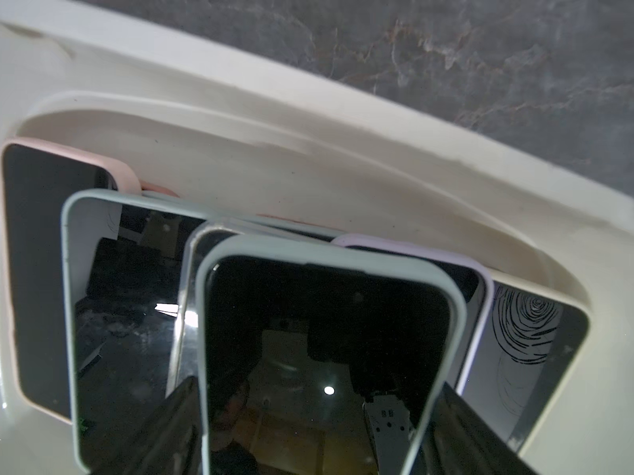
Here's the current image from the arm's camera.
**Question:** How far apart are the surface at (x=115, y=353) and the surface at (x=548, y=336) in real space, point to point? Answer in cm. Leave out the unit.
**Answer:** 20.9

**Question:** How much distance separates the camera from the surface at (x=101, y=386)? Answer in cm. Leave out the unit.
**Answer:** 13.0

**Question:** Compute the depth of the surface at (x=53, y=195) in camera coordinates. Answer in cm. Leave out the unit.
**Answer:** 12.3

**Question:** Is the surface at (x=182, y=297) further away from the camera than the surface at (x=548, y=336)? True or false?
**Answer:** false

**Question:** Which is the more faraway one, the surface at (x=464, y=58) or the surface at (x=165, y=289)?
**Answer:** surface at (x=464, y=58)

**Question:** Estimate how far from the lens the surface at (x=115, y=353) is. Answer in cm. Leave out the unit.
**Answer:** 12.5

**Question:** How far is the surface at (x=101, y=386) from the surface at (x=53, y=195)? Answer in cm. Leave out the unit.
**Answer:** 9.0

